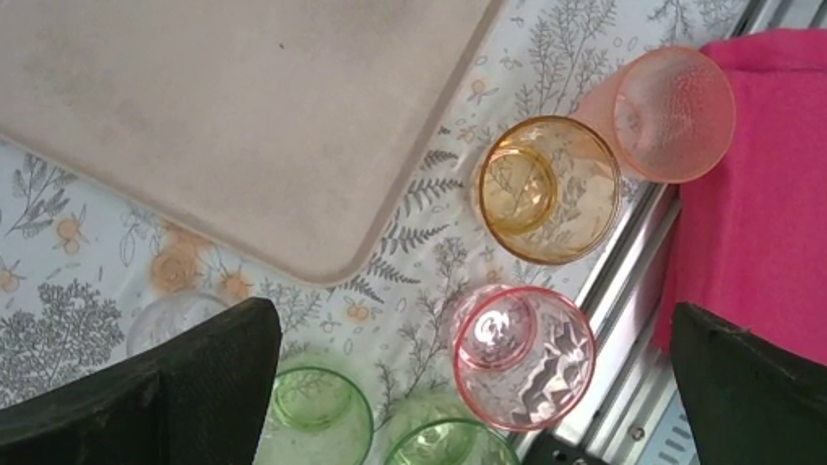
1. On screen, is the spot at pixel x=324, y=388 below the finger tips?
Yes.
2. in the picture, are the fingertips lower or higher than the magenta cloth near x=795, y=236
Lower.
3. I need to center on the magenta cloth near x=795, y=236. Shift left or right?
Right.
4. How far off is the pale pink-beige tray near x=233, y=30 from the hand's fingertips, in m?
0.326 m.
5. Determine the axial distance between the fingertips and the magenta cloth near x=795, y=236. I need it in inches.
7.8 in.
